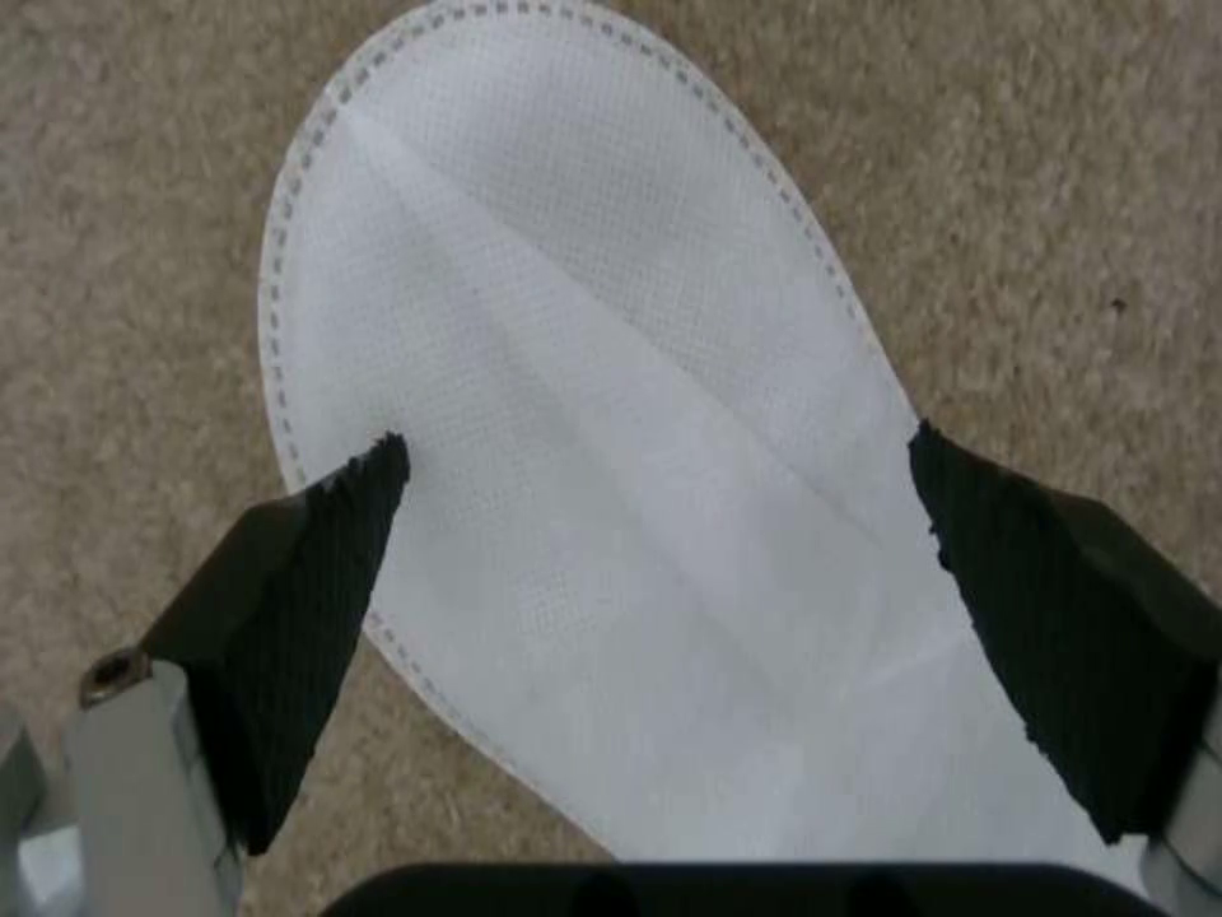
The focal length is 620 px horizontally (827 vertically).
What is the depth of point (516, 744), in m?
0.141
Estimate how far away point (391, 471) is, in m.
0.120
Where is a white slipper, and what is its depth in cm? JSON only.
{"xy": [663, 587], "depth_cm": 13.5}
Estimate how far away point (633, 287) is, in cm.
12.6
